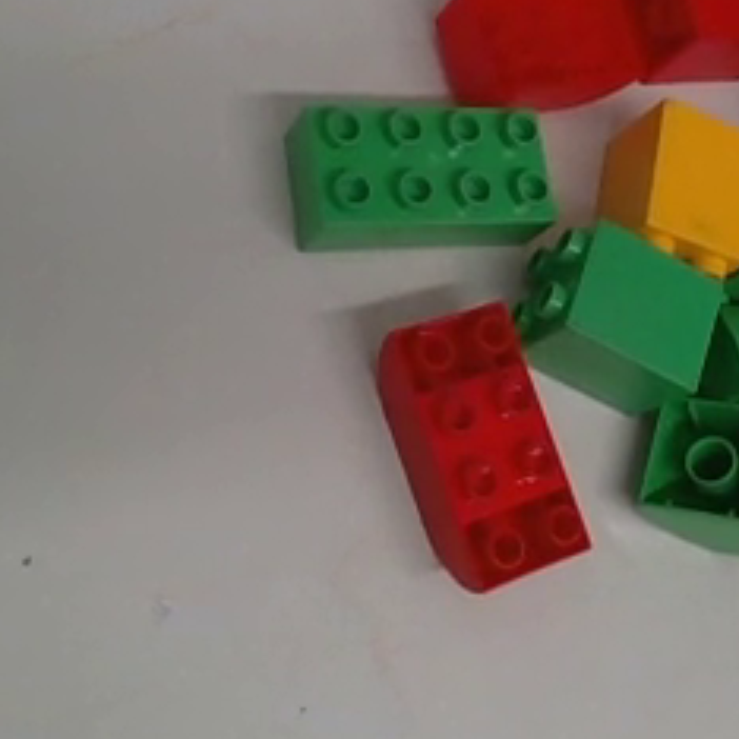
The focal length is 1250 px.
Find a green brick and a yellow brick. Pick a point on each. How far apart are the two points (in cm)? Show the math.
Green brick: at (383, 175), depth ≈ 29.8 cm
Yellow brick: at (677, 184), depth ≈ 32.0 cm
Difference in the image plane ≈ 7.4 cm
Depth difference = 32.0 - 29.8 = 2.2 cm
Total distance = √(difference in the image plane² + depth difference²) = √(7.4² + 2.2²) = 7.7 cm
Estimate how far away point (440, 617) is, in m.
0.293
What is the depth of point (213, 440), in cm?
28.3
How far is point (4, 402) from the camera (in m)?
0.267
